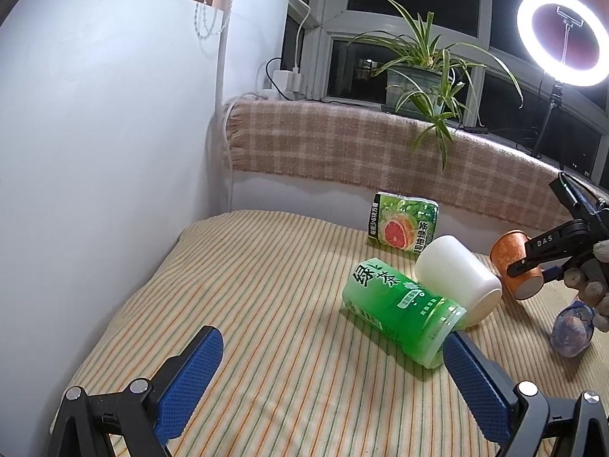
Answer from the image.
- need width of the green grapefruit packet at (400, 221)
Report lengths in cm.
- 9.5 centimeters
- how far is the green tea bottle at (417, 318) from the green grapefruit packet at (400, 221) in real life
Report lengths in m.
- 0.184 meters
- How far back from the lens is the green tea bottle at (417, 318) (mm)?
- 215 millimeters
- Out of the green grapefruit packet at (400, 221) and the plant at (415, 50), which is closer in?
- the green grapefruit packet
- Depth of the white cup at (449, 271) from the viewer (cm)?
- 27.8 centimeters
